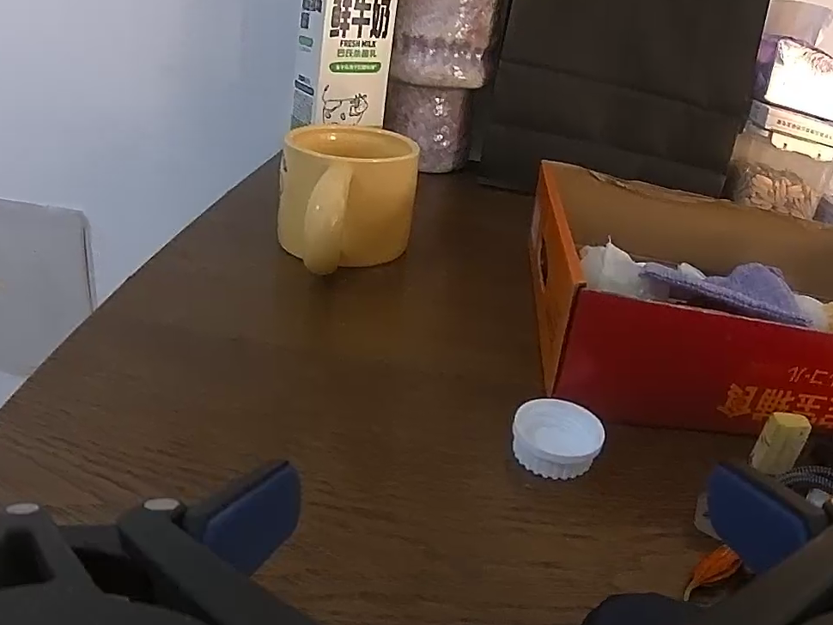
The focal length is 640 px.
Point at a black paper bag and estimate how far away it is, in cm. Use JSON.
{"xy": [636, 15], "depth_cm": 57.9}
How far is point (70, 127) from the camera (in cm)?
72.6
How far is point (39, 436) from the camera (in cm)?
22.7
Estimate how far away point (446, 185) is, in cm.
62.9
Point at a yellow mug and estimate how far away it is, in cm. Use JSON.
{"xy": [345, 178], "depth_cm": 37.9}
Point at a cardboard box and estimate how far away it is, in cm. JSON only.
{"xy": [660, 364], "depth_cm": 30.3}
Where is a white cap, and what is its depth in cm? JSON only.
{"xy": [555, 438], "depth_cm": 27.7}
